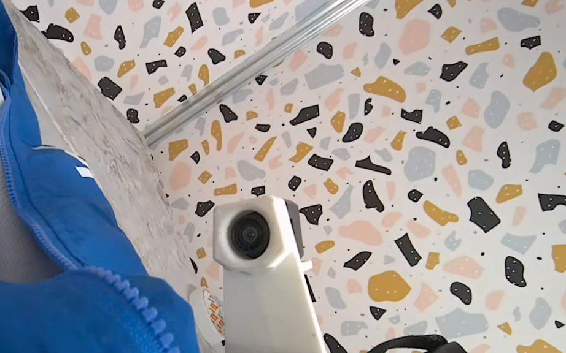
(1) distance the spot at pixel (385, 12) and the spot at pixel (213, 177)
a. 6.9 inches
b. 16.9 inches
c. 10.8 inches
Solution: b
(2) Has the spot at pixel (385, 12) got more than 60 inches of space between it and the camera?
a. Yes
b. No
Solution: b
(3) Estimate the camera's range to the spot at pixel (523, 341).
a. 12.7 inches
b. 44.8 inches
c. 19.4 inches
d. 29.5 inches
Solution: d
